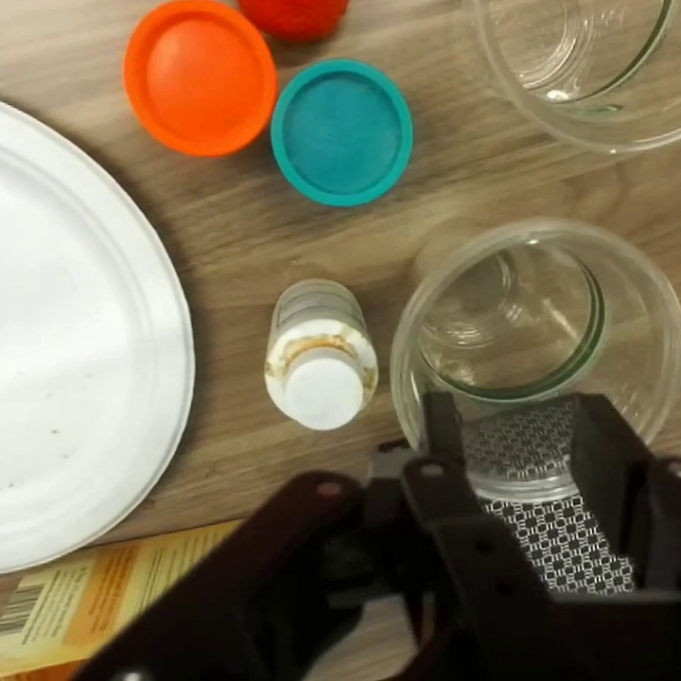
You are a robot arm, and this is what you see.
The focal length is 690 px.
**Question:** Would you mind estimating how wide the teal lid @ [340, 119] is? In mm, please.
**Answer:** 51

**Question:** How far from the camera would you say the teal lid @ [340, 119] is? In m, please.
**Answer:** 0.250

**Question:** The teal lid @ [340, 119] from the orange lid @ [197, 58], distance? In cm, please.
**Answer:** 5.2

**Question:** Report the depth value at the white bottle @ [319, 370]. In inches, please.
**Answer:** 9.2

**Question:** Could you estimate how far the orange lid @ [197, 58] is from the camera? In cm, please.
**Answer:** 23.7

